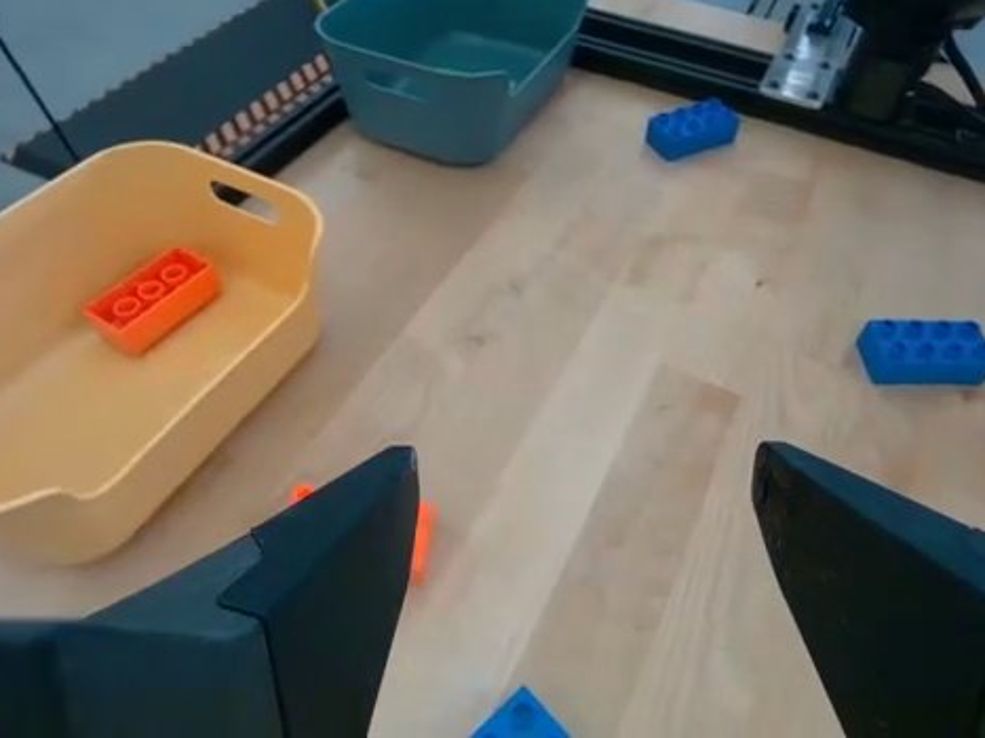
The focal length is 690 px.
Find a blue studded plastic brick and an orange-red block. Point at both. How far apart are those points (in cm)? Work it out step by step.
Blue studded plastic brick: pixel (918, 351), depth ≈ 37.0 cm
Orange-red block: pixel (148, 304), depth ≈ 37.0 cm
Difference across the image ≈ 42.1 cm
Depth difference = 37.0 − 37.0 = 0.0 cm
Distance = √(difference across the image² + depth difference²) = √(42.1² + 0.0²) = 42.1 cm
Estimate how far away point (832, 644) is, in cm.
8.4
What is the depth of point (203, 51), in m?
2.155
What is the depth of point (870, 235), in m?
0.462
